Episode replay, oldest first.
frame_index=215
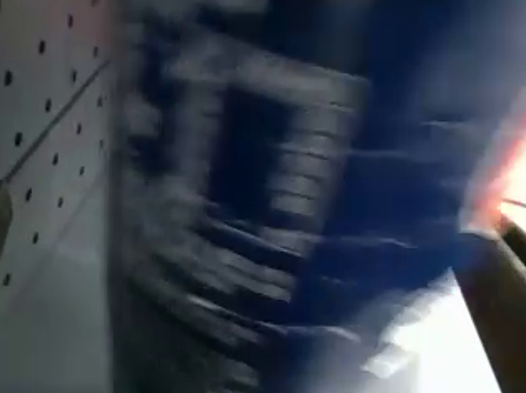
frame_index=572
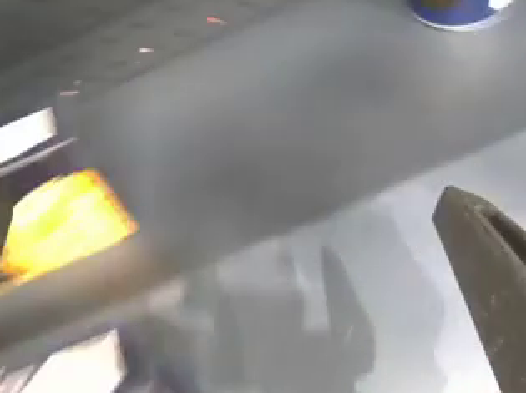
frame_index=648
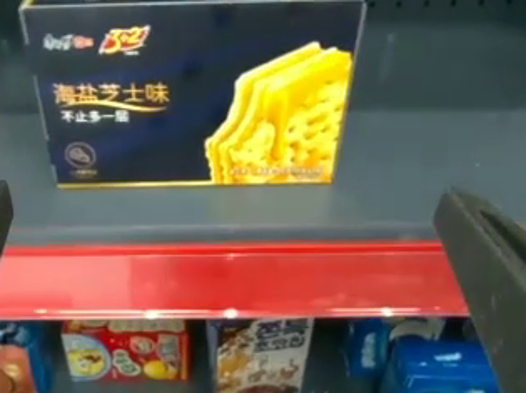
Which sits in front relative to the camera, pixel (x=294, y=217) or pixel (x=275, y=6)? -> pixel (x=275, y=6)
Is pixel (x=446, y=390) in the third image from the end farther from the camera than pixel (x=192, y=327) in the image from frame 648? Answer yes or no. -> no
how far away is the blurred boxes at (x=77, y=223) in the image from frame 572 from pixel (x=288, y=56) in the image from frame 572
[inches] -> about 7.3 inches
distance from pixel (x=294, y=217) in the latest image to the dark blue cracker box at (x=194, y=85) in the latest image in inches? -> about 3.4 inches
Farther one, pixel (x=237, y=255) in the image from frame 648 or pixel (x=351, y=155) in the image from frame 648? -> pixel (x=351, y=155) in the image from frame 648
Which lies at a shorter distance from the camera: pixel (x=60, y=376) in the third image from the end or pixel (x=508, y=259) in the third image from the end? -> pixel (x=508, y=259) in the third image from the end
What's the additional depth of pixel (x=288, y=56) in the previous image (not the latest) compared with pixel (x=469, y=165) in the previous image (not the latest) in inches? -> about 2.1 inches
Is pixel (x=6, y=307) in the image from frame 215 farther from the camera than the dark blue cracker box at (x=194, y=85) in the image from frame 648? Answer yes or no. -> no
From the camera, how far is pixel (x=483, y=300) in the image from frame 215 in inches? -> about 4.4 inches
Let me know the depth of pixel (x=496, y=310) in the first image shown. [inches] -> about 4.2 inches
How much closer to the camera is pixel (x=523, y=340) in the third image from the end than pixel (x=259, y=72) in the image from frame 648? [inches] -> 7.0 inches
